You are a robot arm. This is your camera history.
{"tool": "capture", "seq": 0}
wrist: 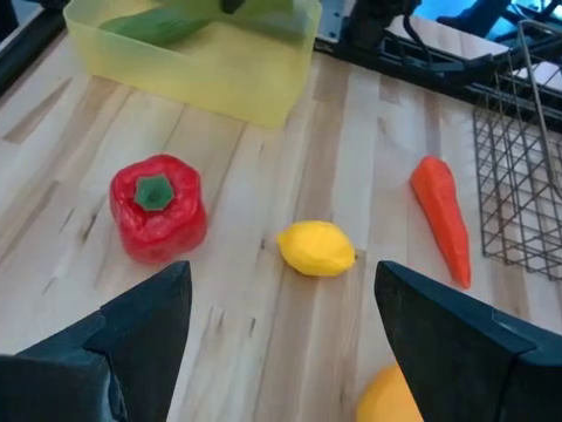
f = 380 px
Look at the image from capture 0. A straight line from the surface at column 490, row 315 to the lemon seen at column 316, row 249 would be 25 cm long.
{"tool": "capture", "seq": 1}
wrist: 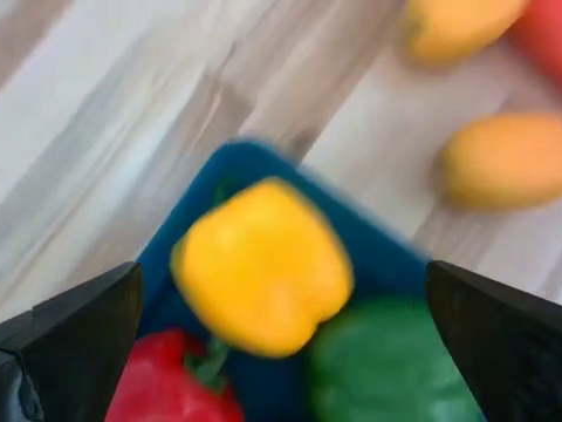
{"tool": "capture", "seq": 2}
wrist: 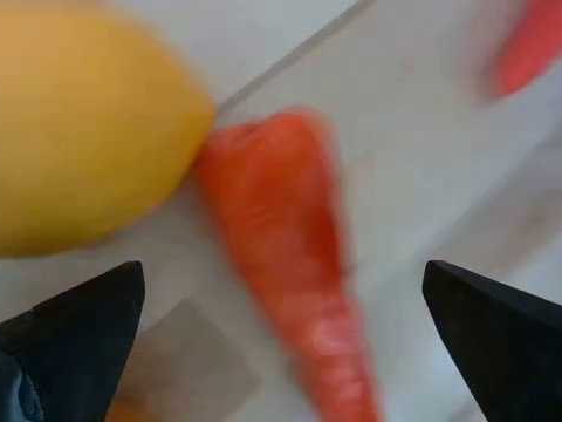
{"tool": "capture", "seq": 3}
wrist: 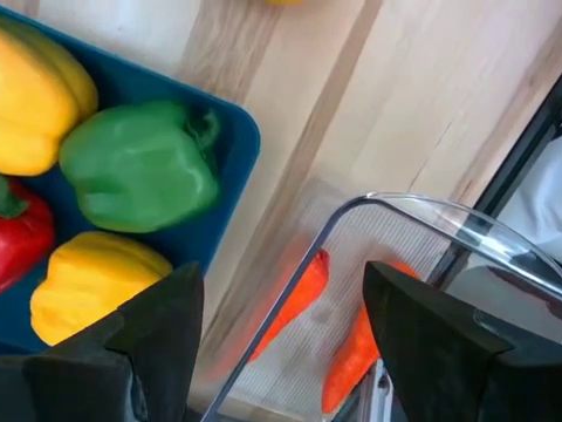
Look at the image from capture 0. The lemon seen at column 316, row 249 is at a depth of 33 cm.
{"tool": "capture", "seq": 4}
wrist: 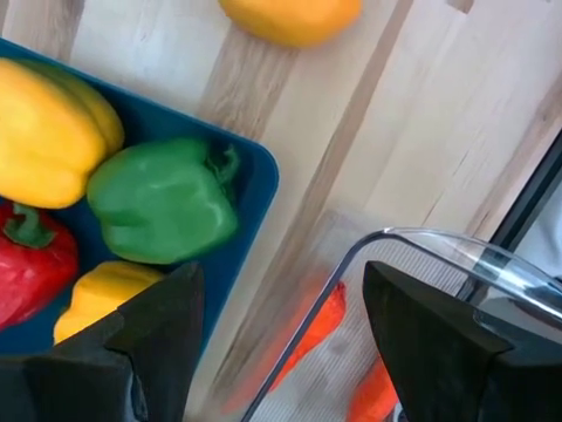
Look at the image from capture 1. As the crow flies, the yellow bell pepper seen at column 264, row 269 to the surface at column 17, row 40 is 21 cm.
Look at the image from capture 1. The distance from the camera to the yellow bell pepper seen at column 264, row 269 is 16 cm.
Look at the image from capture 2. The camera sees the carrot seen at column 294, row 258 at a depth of 10 cm.
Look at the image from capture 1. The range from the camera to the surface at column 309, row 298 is 17 cm.
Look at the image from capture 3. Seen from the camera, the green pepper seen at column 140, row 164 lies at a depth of 19 cm.
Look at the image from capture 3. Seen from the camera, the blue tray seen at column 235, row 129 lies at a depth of 22 cm.
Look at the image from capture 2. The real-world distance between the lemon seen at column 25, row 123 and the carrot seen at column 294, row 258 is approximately 7 cm.
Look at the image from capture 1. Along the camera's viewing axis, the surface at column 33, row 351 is 6 cm out.
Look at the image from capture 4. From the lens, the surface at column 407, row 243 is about 18 cm away.
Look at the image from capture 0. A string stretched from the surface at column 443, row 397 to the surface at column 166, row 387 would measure 6 cm.
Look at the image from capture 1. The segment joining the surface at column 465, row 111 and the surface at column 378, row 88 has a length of 6 cm.
